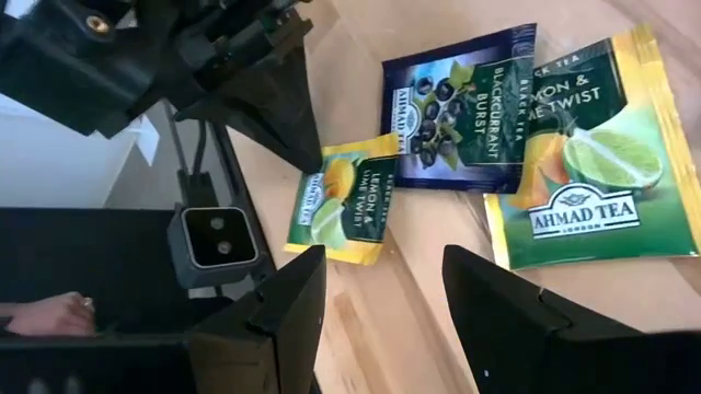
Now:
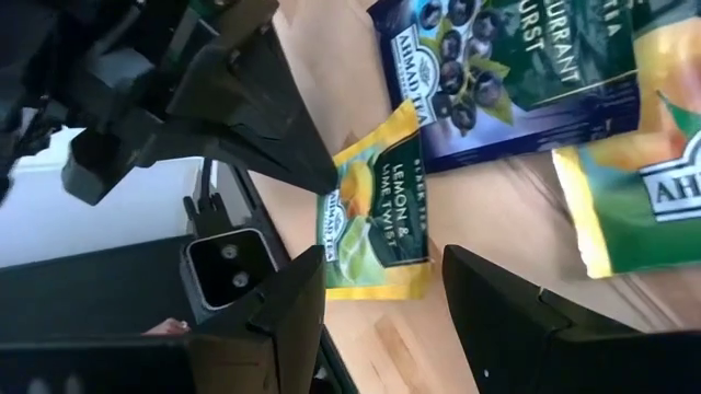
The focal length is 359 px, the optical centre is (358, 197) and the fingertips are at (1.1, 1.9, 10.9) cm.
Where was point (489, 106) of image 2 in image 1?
[444, 156]
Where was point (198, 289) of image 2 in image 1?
[189, 249]
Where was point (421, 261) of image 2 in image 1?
[376, 241]
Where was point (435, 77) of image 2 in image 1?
[416, 126]
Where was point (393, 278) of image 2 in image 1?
[352, 248]
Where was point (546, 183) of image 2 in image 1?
[476, 210]
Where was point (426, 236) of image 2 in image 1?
[384, 227]
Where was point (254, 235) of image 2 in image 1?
[238, 213]
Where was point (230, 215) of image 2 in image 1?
[216, 192]
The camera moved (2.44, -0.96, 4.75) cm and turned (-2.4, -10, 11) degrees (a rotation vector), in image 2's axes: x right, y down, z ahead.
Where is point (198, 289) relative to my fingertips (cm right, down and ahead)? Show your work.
Match in image 1: (189, 249)
Lens distortion: small
Corrected for the turn = (189, 249) rotated by (2.4, 10, -11) degrees = (271, 255)
Parallax in x = 271 - 198 = 73 px
Pixels from centre = 271 - 358 = -87 px
Depth = (focal length * move right - pixels from centre * move ahead) / parallax = (359 * 2.44 - (-87) * 4.75) / 73 = (875.96 - (-413.25)) / 73 = 1289.21 / 73 = 17.7 cm
Right of the camera = (x - centre x) * depth / focal length = (198 - 358) * 17.7 / 359 = -7.9 cm
Down from the camera = (y - centre y) * depth / focal length = (289 - 197) * 17.7 / 359 = 4.5 cm
From the fingertips = (right, down, depth) - fingertips = (-7.9, 4.5, 17.7) - (1.1, 1.9, 10.9) = (-9.0, 2.6, 6.8) cm
If I closed now, would that point be between the fingertips? no
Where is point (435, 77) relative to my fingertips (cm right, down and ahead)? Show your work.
Match in image 1: (416, 126)
Lens distortion: small
Corrected for the turn = (416, 126) rotated by (2.4, 10, -11) degrees = (466, 90)
Parallax in x = 466 - 435 = 31 px
Pixels from centre = 466 - 358 = 108 px
Depth = (focal length * move right - pixels from centre * move ahead) / parallax = (359 * 2.44 - 108 * 4.75) / 31 = (875.96 - 513) / 31 = 362.96 / 31 = 11.7 cm
Right of the camera = (x - centre x) * depth / focal length = (435 - 358) * 11.7 / 359 = 2.5 cm
Down from the camera = (y - centre y) * depth / focal length = (77 - 197) * 11.7 / 359 = -3.9 cm
From the fingertips = (right, down, depth) - fingertips = (2.5, -3.9, 11.7) - (1.1, 1.9, 10.9) = (1.4, -5.8, 0.8) cm
If I closed now, would that point be between the fingertips? no
